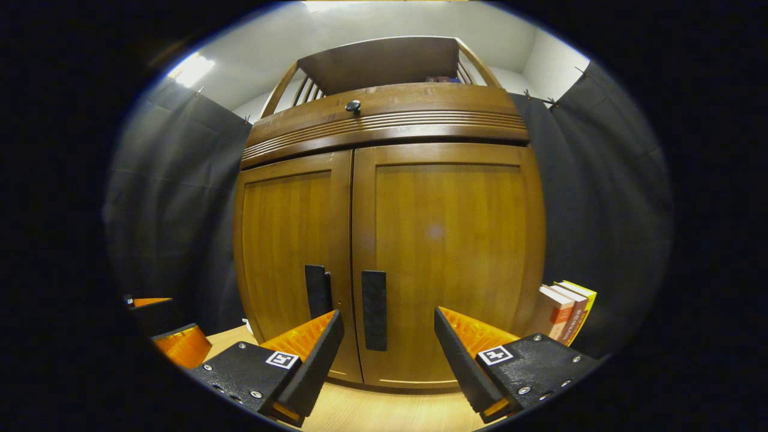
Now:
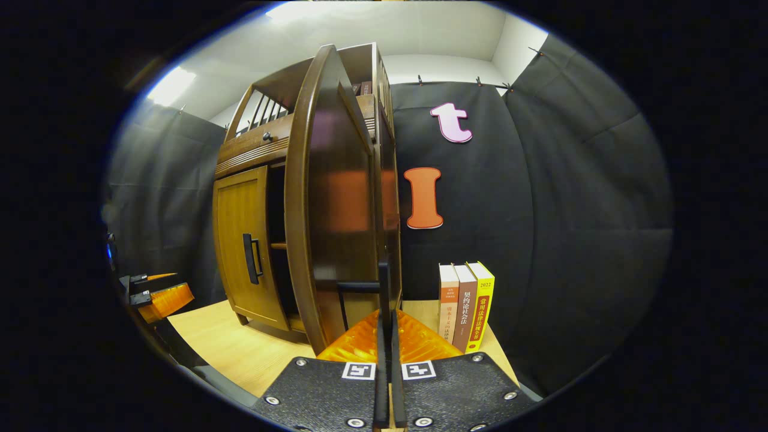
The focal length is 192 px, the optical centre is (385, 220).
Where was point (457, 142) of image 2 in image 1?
hidden
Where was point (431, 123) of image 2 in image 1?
hidden
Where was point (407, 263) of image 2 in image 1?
hidden
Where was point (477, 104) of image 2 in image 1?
[531, 117]
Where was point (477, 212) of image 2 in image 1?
hidden
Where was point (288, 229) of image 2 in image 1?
moved
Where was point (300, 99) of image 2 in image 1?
moved
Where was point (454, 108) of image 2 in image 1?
hidden
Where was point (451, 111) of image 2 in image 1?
hidden
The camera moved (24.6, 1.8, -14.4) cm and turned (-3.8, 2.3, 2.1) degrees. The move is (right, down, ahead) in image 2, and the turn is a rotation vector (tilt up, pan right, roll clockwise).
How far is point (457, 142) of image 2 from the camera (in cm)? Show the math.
In image 1: hidden, so can't triangulate
Depth: about 85.6 cm
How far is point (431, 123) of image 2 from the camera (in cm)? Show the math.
In image 1: hidden, so can't triangulate
Depth: about 88.0 cm
